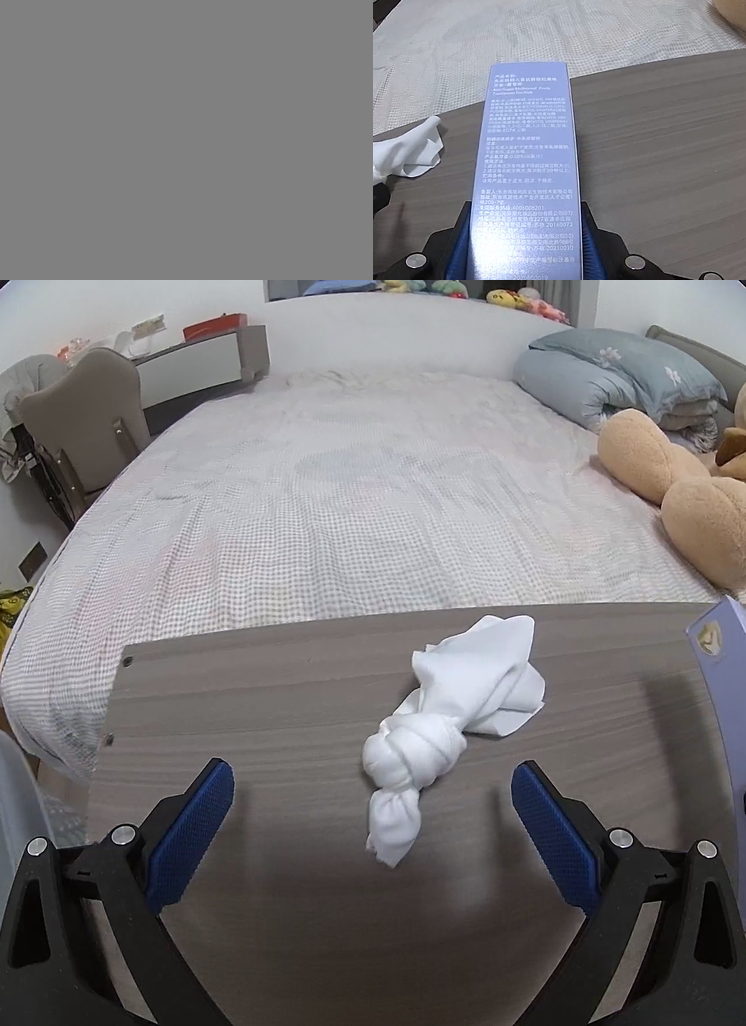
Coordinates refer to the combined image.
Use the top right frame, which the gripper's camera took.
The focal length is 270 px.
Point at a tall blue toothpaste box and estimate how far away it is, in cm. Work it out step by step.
Pixel: (523, 201)
Opposite edges: (470, 217), (581, 219)
Apparent size = sqrt((581 - 470)^2 + (219 - 217)^2) = 111 px
Physical size: about 4.3 cm
Distance = focal length * physical size / apparent size = 270 * 4.3 / 111 = 10.5 cm
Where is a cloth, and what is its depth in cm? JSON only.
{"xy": [401, 157], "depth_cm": 21.1}
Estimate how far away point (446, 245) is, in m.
0.088
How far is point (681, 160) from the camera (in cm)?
15.6
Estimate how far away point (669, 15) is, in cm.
40.9
